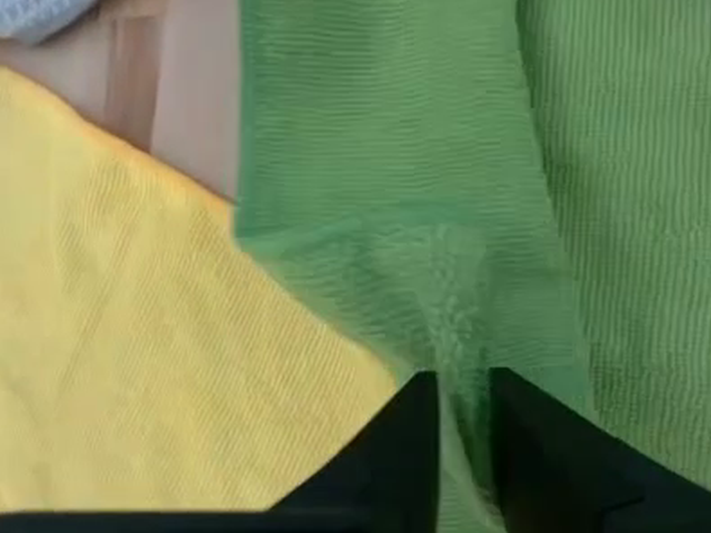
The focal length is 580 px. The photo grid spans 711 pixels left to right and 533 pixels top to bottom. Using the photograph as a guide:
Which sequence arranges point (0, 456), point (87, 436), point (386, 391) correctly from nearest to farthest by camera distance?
1. point (386, 391)
2. point (87, 436)
3. point (0, 456)

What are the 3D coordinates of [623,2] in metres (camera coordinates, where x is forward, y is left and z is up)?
(0.162, -0.076, 0.075)

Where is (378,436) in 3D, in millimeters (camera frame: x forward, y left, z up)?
(75, -3, -22)

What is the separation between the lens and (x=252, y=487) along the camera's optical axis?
0.20 meters

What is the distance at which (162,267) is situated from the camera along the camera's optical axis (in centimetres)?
22.6

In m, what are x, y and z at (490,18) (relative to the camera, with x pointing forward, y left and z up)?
(0.156, -0.036, 0.066)

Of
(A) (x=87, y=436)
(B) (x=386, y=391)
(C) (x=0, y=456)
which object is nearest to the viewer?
(B) (x=386, y=391)

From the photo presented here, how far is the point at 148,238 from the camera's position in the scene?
0.757 feet

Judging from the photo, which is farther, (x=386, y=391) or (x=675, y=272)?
(x=386, y=391)

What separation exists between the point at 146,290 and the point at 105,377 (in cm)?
3.9

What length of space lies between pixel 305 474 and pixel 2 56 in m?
0.24

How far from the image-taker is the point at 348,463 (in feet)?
0.22

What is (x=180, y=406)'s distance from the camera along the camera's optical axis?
0.22 metres

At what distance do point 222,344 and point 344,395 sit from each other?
52 mm

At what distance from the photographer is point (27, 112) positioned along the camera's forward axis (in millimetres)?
270

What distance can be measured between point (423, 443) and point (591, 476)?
0.069 feet

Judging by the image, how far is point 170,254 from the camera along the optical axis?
0.23 metres

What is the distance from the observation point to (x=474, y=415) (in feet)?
0.34

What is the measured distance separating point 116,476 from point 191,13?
18.1cm

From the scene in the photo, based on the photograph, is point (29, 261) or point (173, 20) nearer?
point (173, 20)

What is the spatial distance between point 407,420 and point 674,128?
12.3 cm

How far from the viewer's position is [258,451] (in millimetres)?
201

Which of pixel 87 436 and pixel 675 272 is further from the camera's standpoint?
pixel 87 436
